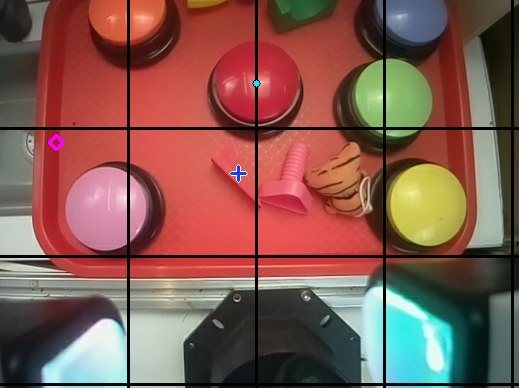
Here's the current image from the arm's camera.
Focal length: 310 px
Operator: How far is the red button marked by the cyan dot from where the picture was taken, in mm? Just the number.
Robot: 256
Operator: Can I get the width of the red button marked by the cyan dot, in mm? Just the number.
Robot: 76
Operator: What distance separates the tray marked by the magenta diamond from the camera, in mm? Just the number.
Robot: 283
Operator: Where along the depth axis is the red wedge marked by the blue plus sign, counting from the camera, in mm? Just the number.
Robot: 259
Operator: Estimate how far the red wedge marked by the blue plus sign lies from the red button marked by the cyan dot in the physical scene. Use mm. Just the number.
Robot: 76
